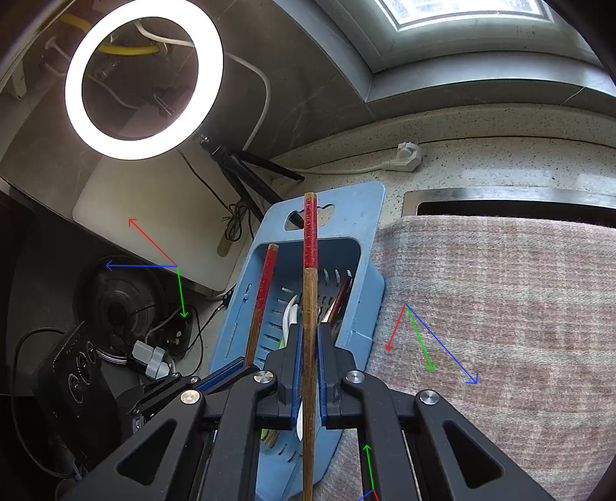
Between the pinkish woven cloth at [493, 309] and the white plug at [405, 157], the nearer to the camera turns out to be the pinkish woven cloth.
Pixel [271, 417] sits 6.2 cm from the camera.
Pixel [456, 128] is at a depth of 25.1 cm.
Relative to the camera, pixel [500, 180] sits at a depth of 20.7 cm.
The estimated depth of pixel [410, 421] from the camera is 5.7 cm.
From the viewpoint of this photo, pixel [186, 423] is 5.0 cm away.
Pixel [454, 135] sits 26.5 cm from the camera.
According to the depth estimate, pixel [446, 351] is 15.5 cm from the camera.
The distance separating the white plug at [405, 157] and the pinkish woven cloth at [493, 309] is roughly 22.7 cm.
